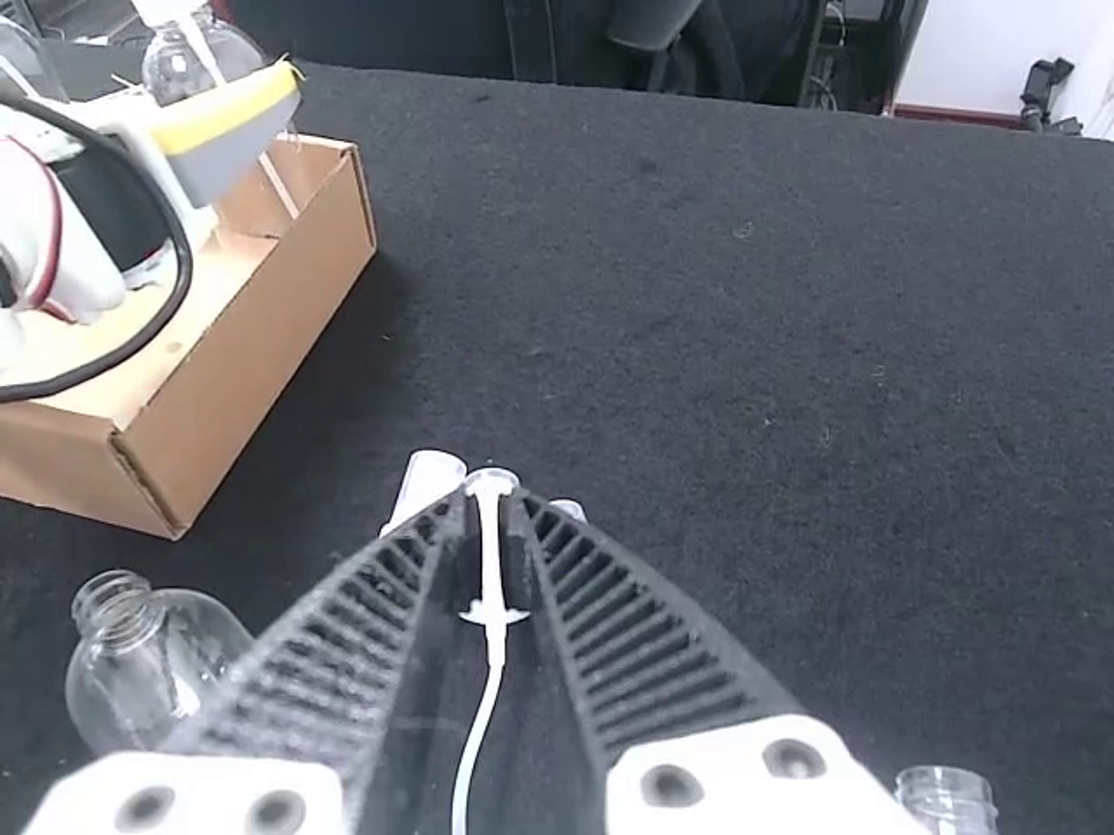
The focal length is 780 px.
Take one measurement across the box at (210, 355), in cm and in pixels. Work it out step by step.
Physical size ≈ 15.6 cm
Edges: (53, 506), (367, 206)
Size in the image = √((367 - 53)² + (506 - 206)²) = 434 px
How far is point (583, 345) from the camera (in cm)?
29.1
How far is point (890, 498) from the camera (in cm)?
24.3
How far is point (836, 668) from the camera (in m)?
0.21
